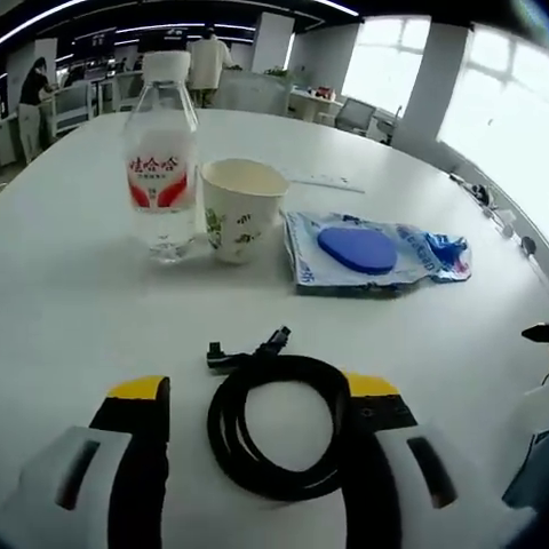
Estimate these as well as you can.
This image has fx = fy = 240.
To look directly at the small blue packet at (447, 257), should a person facing the camera head-on turn right or left? Left.
If every pixel's y were replaced by height minus y, which side would the small blue packet at (447, 257) land on, right or left? Right.
